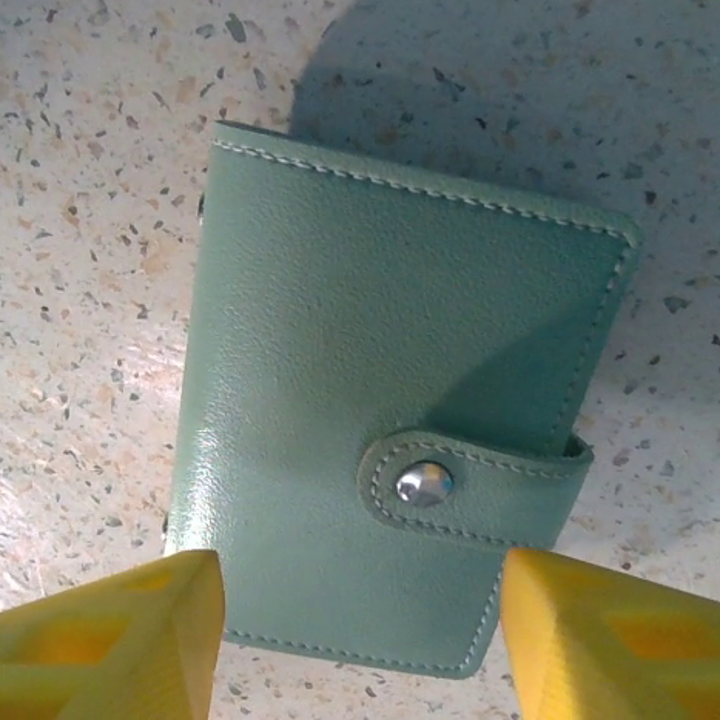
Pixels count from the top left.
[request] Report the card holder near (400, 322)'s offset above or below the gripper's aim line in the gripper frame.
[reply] 0.031 metres up
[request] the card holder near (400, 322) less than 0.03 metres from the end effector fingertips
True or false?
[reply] false
